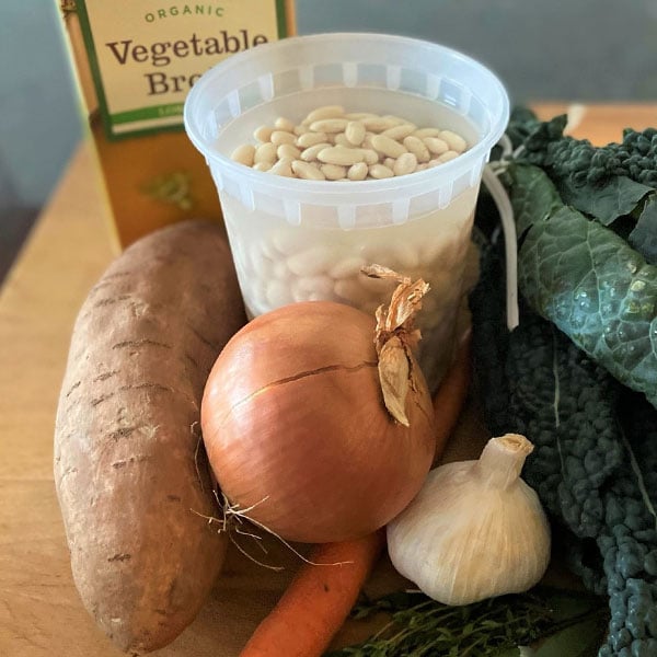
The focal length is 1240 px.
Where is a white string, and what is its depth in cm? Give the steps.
Location: (508, 240)
Edge pixels: (502, 139), (517, 325)
Size in pixels = √((517 − 502)² + (325 − 139)²) = 187 px
True size ≈ 7.2 cm
Depth = focal length × true size / size in pixels = 1240 × 7.2 / 187 = 47.7 cm
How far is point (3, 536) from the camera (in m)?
0.465
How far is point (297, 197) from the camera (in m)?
0.428
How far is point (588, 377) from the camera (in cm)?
44.5
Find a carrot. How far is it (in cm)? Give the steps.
Location: (452, 393)
Edge pixels: (435, 462), (469, 331)
Size in pixels = √((469 − 435)² + (462 − 331)²) = 135 px
True size ≈ 5.4 cm
Depth = focal length × true size / size in pixels = 1240 × 5.4 / 135 = 49.6 cm
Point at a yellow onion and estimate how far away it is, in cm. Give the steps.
Location: (313, 426)
Edge pixels: (254, 319), (372, 529)
Size in pixels = √((372 − 254)² + (529 − 319)²) = 241 px
True size ≈ 7.9 cm
Depth = focal length × true size / size in pixels = 1240 × 7.9 / 241 = 40.6 cm
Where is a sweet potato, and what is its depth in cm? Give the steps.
Location: (143, 435)
Edge pixels: (127, 648), (166, 228)
Size in pixels = √((166 − 127)² + (648 − 228)²) = 422 px
True size ≈ 14.6 cm
Depth = focal length × true size / size in pixels = 1240 × 14.6 / 422 = 42.9 cm
